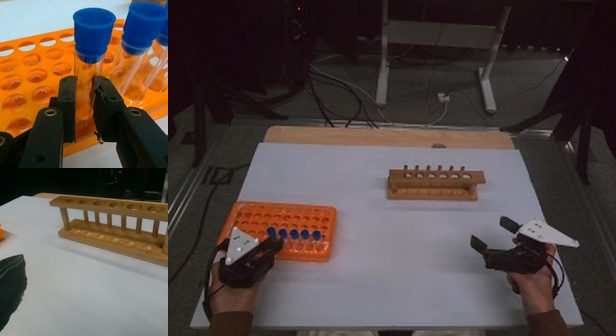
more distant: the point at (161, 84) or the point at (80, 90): the point at (161, 84)
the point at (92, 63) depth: 6.7 centimetres
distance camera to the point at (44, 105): 11.2 centimetres
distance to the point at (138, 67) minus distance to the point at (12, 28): -17.7 centimetres
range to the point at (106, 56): 15.5 centimetres
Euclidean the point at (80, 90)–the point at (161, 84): 7.5 centimetres
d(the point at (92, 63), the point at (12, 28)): 25.3 centimetres
